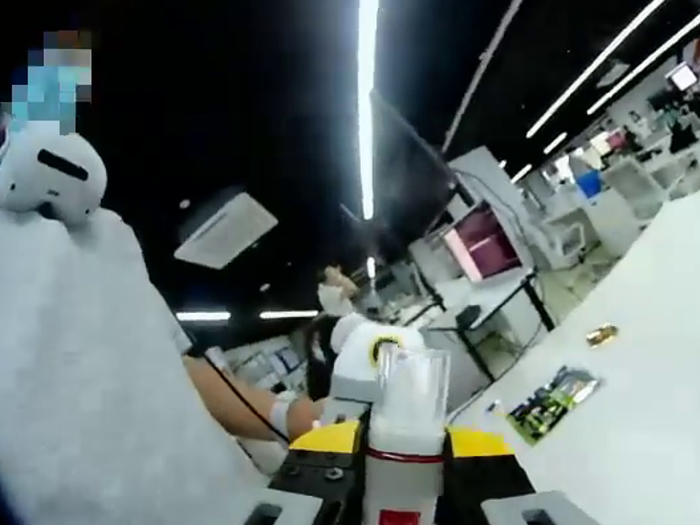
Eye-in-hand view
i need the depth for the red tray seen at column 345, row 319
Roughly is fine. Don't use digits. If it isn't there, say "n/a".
n/a

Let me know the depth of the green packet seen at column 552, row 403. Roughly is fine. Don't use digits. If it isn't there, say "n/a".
thirty centimetres

